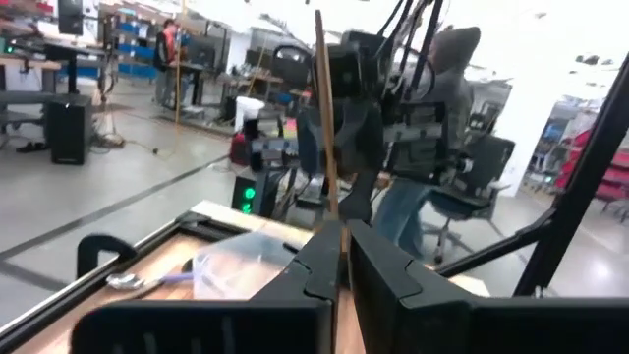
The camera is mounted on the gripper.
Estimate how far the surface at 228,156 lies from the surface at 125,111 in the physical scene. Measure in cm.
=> 228.1
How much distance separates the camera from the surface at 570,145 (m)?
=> 4.762
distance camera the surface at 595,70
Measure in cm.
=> 417.3
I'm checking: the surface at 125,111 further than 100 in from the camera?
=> yes
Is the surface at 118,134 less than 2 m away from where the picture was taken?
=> no
